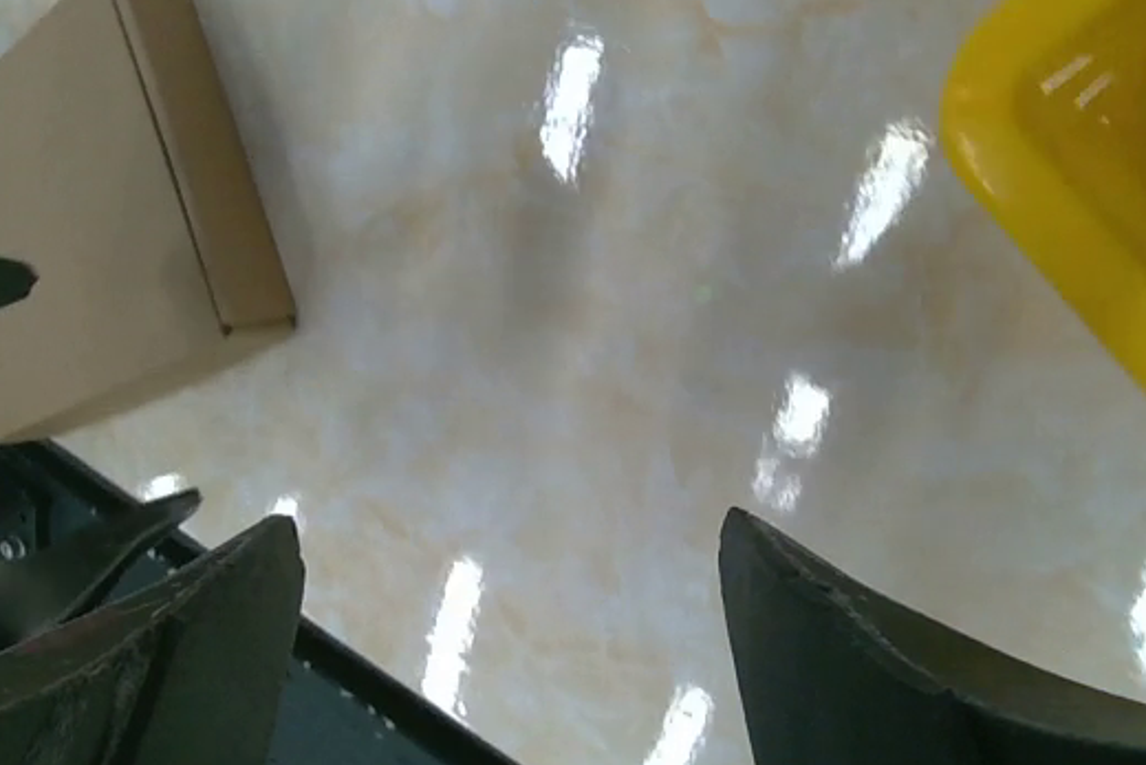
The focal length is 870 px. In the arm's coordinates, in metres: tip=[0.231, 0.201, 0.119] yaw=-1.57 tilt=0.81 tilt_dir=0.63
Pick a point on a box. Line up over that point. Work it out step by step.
Box: at (84, 208)
Where the gripper would land: (725, 406)
Error right in the image ≈ -0.238 m
Error up in the image ≈ 0.051 m
Image right, in the arm's axes = (cos(yaw), sin(yaw)) = (cos(-1.57), sin(-1.57)) = (0.001, -1.000)
Image up, in the arm's axes = (-sin(yaw), cos(yaw)) = (1.000, 0.001)
Move = error right × image right + error up × image up = -0.238 × (0.001, -1.000) + 0.051 × (1.000, 0.001) = (0.051, 0.238) m
Goal = tip + move = (0.231, 0.201) + (0.051, 0.238) = (0.282, 0.439) m
Length of the move = √(0.051² + 0.238²) = 0.243 m
Already lined up (within 0.02 m)? 0.243 ≥ 0.02, so no
